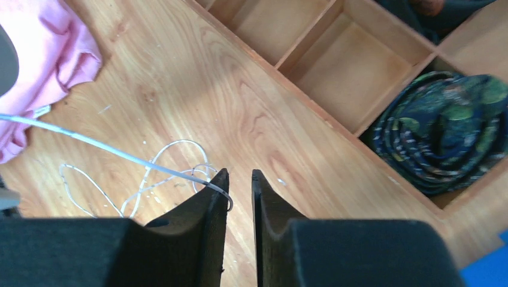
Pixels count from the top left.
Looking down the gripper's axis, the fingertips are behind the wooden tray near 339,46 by 14 centimeters.
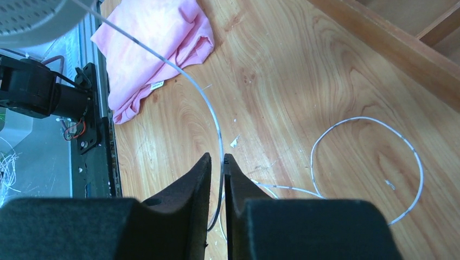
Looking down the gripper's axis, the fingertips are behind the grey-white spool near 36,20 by 2 centimeters.
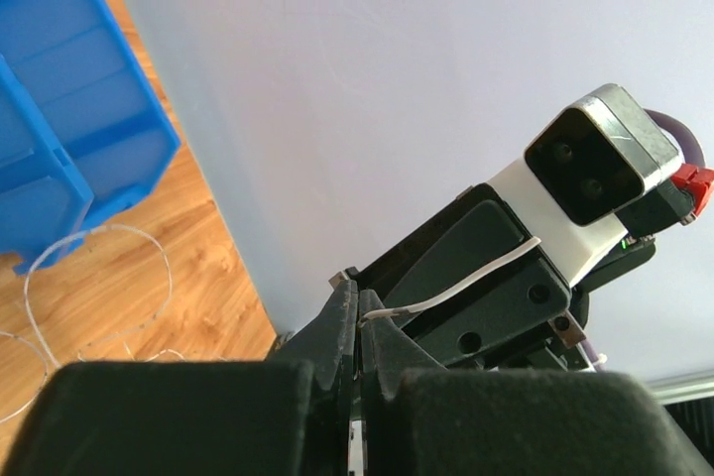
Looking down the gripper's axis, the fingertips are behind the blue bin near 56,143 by 14 centimeters.
